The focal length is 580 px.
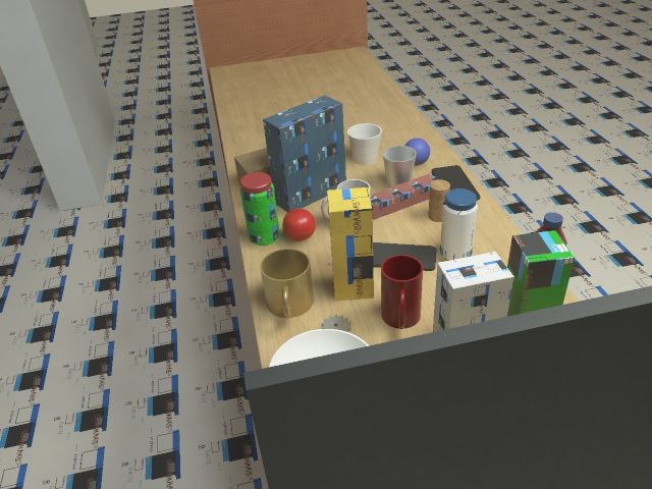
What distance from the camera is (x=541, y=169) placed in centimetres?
256.0

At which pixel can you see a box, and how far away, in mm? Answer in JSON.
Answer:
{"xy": [401, 196], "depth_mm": 1276}

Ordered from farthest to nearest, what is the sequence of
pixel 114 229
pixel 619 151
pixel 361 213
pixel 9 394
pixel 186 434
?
1. pixel 619 151
2. pixel 114 229
3. pixel 9 394
4. pixel 186 434
5. pixel 361 213

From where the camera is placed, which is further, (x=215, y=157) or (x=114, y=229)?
(x=215, y=157)

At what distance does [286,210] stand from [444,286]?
53.4 cm

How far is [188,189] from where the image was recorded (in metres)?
2.610

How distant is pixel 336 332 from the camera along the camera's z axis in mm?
955

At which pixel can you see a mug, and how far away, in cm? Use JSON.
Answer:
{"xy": [401, 290], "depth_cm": 95.0}

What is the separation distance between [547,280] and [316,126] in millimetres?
594

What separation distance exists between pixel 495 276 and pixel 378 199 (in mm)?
462

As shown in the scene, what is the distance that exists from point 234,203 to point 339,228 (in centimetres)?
45.8

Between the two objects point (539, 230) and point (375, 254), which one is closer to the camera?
point (539, 230)

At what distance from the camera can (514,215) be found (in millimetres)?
2303

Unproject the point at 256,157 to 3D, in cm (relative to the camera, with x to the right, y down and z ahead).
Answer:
(-16.4, -20.5, 137.0)

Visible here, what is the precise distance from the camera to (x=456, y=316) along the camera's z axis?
876 millimetres

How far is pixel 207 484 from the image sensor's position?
1.475 metres

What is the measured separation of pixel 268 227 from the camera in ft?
3.922

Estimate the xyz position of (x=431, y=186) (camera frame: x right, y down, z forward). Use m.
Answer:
(0.220, -0.120, 1.215)

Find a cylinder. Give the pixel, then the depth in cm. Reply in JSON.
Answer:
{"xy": [437, 199], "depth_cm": 121.8}

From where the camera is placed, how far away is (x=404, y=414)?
0.562m
